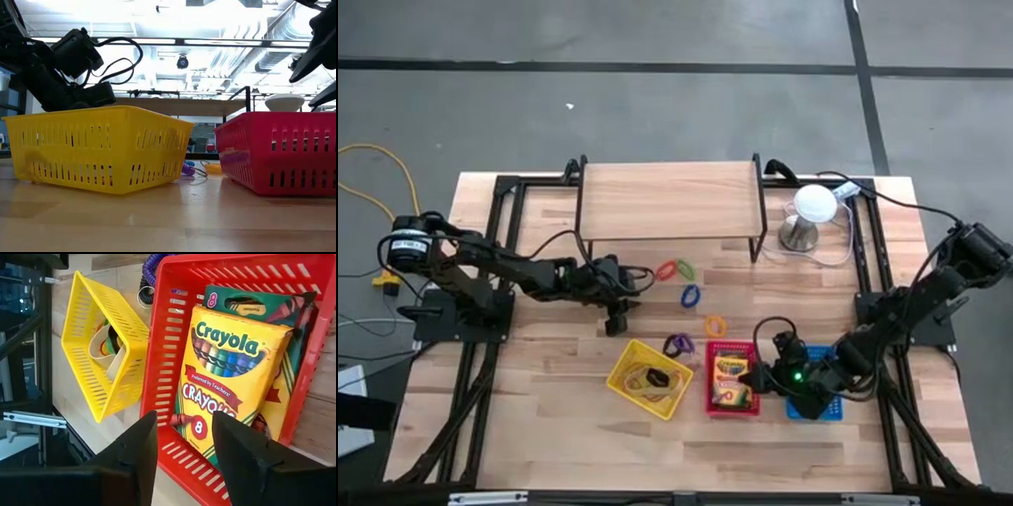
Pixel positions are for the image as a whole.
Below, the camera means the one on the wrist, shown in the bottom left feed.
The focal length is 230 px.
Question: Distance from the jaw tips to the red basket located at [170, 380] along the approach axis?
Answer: The fingertips would draw even with the red basket located at [170, 380] after a forward move of 86mm.

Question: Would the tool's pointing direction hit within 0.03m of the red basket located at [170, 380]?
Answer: yep

